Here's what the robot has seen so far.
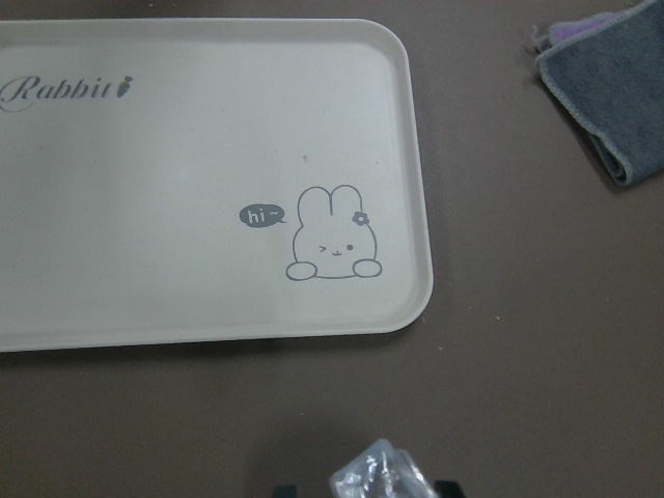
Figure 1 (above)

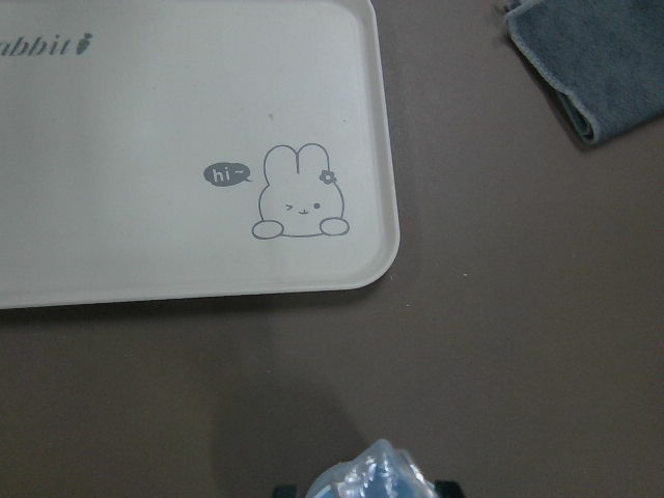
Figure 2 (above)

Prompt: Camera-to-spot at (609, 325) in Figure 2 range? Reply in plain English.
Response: By my estimate, the spot at (609, 325) in Figure 2 is 11.9 inches from the camera.

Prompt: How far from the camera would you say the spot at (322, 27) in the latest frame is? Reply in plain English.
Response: The spot at (322, 27) in the latest frame lies at roughly 13.2 inches from the camera.

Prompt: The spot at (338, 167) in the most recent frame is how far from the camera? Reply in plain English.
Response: The z-distance from the camera to the spot at (338, 167) in the most recent frame is 12.2 inches.

